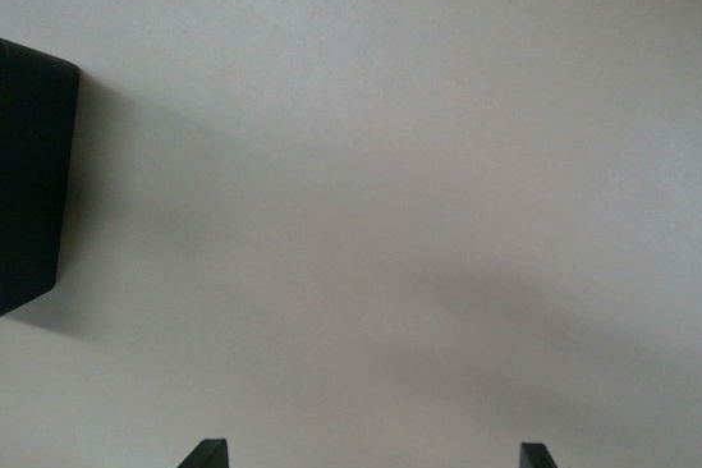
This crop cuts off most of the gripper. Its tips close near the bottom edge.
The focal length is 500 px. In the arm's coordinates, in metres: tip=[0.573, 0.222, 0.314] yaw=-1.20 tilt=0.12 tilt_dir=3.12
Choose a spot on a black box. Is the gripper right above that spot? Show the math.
Black box: pixel (39, 83)
Where the gripper would land: (412, 262)
Gap right in the image ≈ -0.295 m
Gap up in the image ≈ 0.161 m
Image right, in the arm's axes = (cos(yaw), sin(yaw)) = (cos(-1.20), sin(-1.20)) = (0.362, -0.932)
Image up, in the arm's axes = (-sin(yaw), cos(yaw)) = (0.932, 0.362)
Move = gap right * image right + gap up * image up = -0.295 * (0.362, -0.932) + 0.161 * (0.932, 0.362) = (0.043, 0.333) m
New position = tip + move = (0.573, 0.222) + (0.043, 0.333) = (0.616, 0.555) m
Length of the move = sqrt(0.043^2 + 0.333^2) = 0.336 m
Lined up (within 0.02 m)? 0.336 >= 0.02, so no
